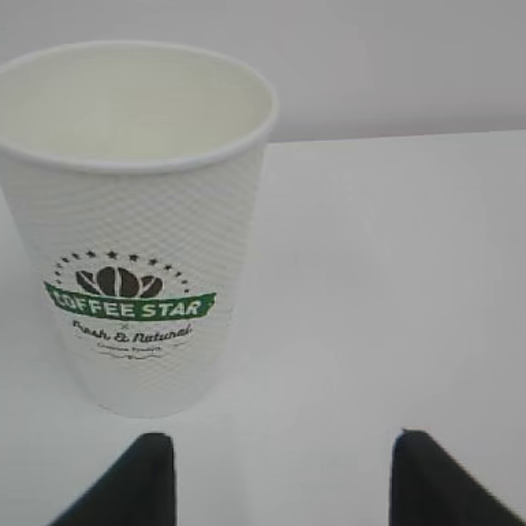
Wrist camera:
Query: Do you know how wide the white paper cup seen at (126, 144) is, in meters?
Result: 0.077
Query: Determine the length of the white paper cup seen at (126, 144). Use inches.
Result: 4.5
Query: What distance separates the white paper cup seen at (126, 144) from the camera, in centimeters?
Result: 24.9
